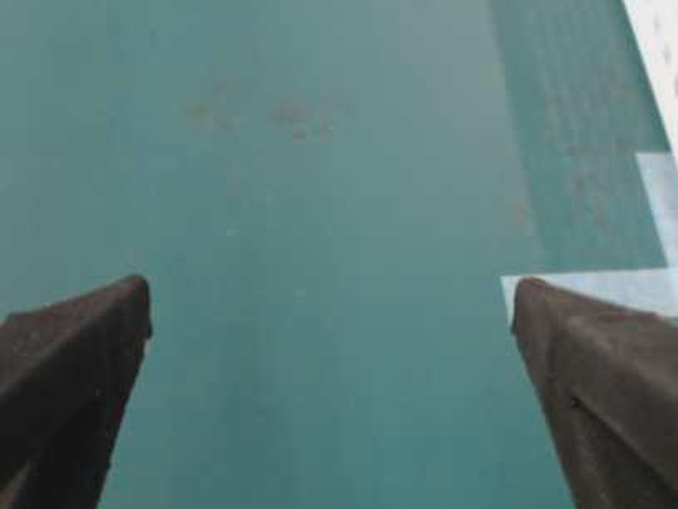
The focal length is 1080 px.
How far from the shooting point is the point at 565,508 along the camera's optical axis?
0.290 m

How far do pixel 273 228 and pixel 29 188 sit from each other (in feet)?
0.257

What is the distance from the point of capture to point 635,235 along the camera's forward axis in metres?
0.349

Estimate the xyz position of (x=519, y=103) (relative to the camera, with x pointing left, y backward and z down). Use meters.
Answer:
(-0.063, -0.380, -0.053)

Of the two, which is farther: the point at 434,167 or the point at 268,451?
the point at 434,167

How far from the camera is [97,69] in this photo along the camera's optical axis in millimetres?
373

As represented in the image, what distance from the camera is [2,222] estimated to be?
0.330 meters

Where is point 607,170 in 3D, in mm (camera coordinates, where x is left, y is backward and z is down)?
(-90, -365, -28)

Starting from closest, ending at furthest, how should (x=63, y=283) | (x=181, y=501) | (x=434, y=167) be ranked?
(x=181, y=501) → (x=63, y=283) → (x=434, y=167)

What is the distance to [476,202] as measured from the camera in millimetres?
352

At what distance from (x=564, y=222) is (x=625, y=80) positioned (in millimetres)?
73

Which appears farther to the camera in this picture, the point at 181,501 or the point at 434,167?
the point at 434,167

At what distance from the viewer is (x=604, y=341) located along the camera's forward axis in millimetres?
121

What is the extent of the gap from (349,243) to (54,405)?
0.228m

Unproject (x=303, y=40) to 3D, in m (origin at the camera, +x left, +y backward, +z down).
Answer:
(0.013, -0.391, -0.077)

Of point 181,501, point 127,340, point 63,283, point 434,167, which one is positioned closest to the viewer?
point 127,340

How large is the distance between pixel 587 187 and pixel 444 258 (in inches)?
2.33

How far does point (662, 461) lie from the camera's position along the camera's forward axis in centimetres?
10.7

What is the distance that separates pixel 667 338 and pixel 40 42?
1.007 feet

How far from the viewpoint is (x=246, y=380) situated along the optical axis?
305mm

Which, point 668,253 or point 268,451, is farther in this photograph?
point 668,253

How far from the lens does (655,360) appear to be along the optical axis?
112mm

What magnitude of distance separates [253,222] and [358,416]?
75 mm
